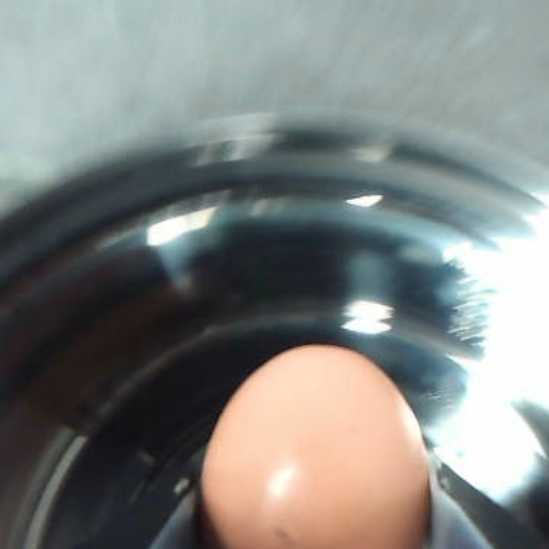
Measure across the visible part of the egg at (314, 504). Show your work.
Actual span ≈ 3.9 cm
Edges: (200, 504), (429, 504)
Apparent span = 429 − 200 = 229 px
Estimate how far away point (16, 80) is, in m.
0.392
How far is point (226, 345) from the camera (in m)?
0.241
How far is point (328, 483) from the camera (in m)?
0.102
